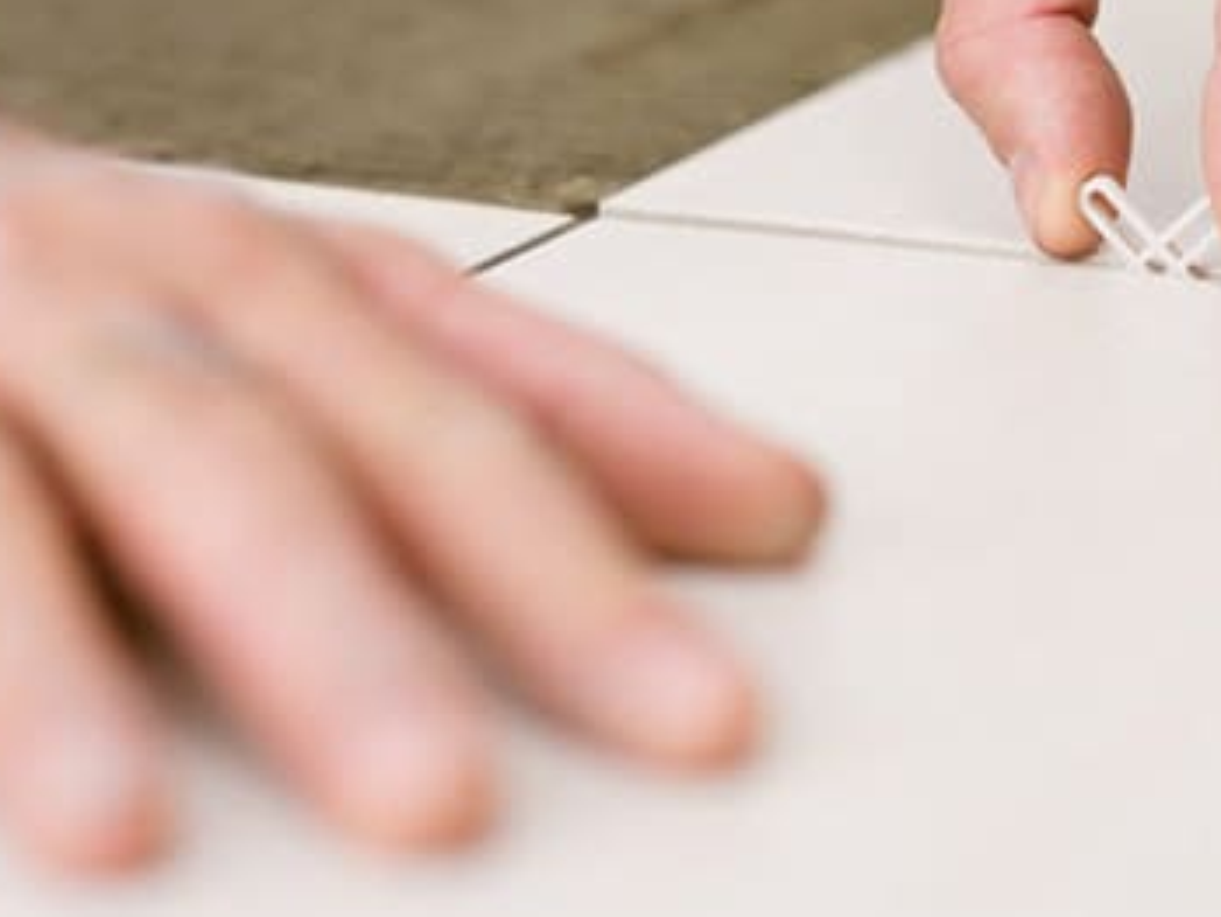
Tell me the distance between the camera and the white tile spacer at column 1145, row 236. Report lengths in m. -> about 0.70 metres
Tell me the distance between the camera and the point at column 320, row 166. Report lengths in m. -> about 0.78 metres
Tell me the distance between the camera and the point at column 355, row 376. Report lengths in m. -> about 0.55 metres
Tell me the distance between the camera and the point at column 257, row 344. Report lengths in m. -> about 0.56 metres
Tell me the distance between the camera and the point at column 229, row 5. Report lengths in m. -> about 0.91 metres
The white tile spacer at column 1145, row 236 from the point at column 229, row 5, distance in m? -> about 0.25 metres
